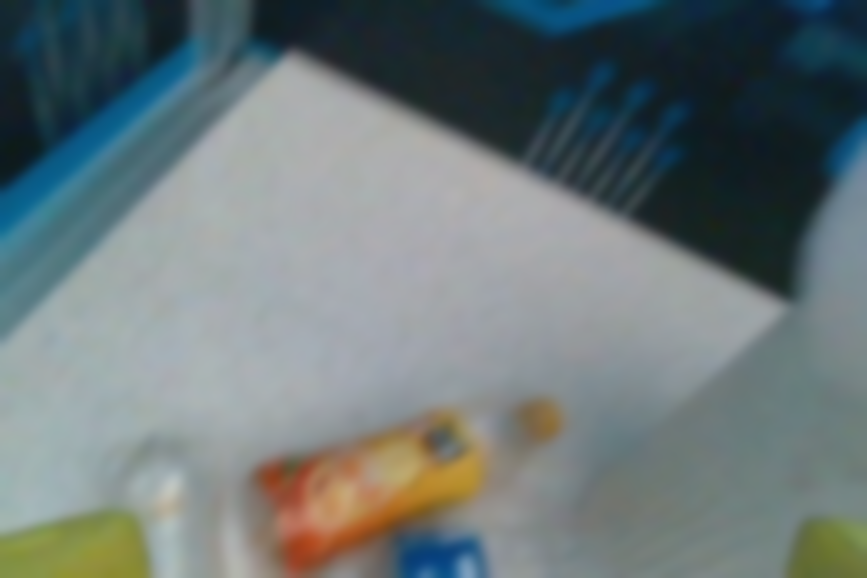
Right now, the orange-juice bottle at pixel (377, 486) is 277 millimeters from the gripper tips.
